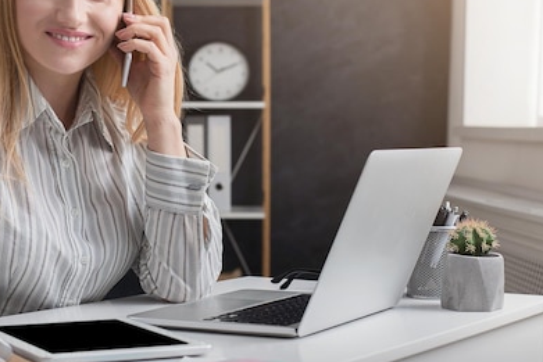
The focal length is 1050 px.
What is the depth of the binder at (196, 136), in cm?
403.1
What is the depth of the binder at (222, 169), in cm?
403.1
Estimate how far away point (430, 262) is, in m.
1.77
